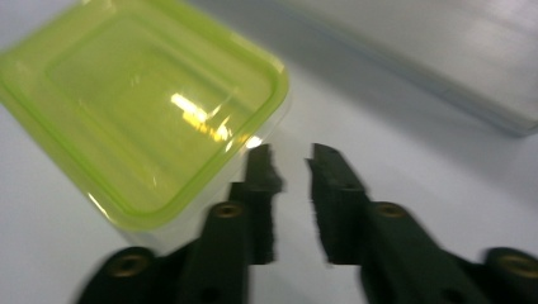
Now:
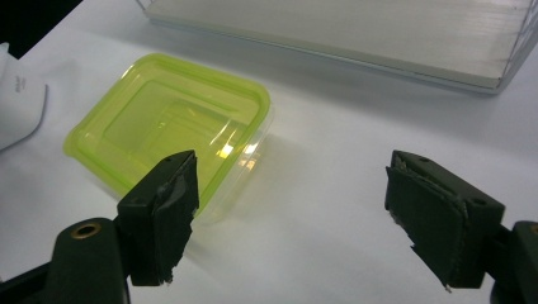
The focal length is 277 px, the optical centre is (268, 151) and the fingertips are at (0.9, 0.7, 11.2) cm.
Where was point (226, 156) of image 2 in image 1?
[221, 144]
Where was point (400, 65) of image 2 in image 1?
[435, 76]
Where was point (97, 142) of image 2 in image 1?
[33, 79]
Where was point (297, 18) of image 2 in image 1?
out of view
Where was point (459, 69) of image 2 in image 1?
[499, 99]
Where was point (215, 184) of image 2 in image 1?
[204, 177]
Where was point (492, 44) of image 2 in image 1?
[536, 82]
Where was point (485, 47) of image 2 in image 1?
[528, 82]
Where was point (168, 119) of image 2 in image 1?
[141, 71]
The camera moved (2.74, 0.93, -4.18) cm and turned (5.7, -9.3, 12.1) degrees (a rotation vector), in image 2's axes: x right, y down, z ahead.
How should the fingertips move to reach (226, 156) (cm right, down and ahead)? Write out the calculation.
In image 1: (221, 144)
Lens distortion: small
With the camera's turn undone = (221, 144) rotated by (-5.7, 9.3, -12.1) degrees = (268, 177)
Disparity in x = 268 - 226 = 42 px
Pixels from centre = 268 - 268 = 0 px
Depth = (focal length * move right - pixels from centre * move ahead) / disparity = (277 * 2.74 - 0 * (-4.18)) / 42 = (758.98 - 0) / 42 = 758.98 / 42 = 18.1 cm
Right of the camera = (x - centre x) * depth / focal length = (226 - 268) * 18.1 / 277 = -2.7 cm
Down from the camera = (y - centre y) * depth / focal length = (156 - 151) * 18.1 / 277 = 0.3 cm
From the fingertips = (right, down, depth) - fingertips = (-2.7, 0.3, 18.1) - (0.9, 0.7, 11.2) = (-3.6, -0.4, 6.9) cm
Between the fingers? no
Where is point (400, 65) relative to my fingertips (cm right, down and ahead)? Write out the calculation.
In image 1: (435, 76)
Lens distortion: small
With the camera's turn undone = (435, 76) rotated by (-5.7, 9.3, -12.1) degrees = (477, 57)
Disparity in x = 477 - 400 = 77 px
Pixels from centre = 477 - 268 = 209 px
Depth = (focal length * move right - pixels from centre * move ahead) / disparity = (277 * 2.74 - 209 * (-4.18)) / 77 = (758.98 - (-873.62)) / 77 = 1632.6 / 77 = 21.2 cm
Right of the camera: about 10.2 cm
Down from the camera: about -6.7 cm
From the fingertips = (right, down, depth) - fingertips = (10.2, -6.7, 21.2) - (0.9, 0.7, 11.2) = (9.3, -7.4, 10.0) cm
Between the fingers? no
